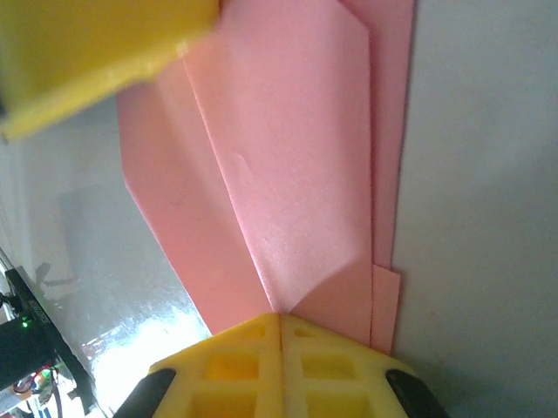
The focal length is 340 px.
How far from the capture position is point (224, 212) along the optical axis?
9.4cm

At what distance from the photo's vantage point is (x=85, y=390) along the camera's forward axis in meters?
0.323

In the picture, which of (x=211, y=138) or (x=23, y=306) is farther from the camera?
(x=23, y=306)

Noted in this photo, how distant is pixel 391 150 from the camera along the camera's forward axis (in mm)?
59

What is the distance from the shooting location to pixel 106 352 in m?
0.240

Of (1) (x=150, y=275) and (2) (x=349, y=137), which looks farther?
(1) (x=150, y=275)

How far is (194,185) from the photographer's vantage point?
0.327 ft

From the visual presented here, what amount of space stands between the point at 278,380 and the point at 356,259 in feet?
0.090

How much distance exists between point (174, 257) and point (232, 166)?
0.186 feet

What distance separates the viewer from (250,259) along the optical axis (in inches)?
3.64

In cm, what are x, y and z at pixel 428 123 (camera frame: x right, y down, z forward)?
(2.4, -1.4, 5.5)

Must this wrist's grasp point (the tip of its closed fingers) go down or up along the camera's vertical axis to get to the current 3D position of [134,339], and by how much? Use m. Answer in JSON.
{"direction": "down", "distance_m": 0.039}

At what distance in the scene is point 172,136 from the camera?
0.099 metres

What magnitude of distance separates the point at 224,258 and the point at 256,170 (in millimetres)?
35

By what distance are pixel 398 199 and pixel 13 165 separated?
290 mm

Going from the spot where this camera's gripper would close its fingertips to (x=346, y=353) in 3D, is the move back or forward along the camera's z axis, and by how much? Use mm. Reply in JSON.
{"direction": "back", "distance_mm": 24}

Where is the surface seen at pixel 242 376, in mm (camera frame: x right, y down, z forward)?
(-7, 36, 73)

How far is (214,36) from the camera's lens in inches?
2.84

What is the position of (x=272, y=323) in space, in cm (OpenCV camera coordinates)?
(-0.1, 2.8, 8.4)

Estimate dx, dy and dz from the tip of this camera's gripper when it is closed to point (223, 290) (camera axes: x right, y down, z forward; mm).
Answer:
(-18, -8, 15)

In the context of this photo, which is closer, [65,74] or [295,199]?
[65,74]

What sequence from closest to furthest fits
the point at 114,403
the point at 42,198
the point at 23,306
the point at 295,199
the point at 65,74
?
the point at 65,74 → the point at 295,199 → the point at 42,198 → the point at 114,403 → the point at 23,306

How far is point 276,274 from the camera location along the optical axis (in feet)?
0.283

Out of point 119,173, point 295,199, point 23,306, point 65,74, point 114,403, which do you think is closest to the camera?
point 65,74

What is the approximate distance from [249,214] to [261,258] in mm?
12

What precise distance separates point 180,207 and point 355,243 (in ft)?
0.207

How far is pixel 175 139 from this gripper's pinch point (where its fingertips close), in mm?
62
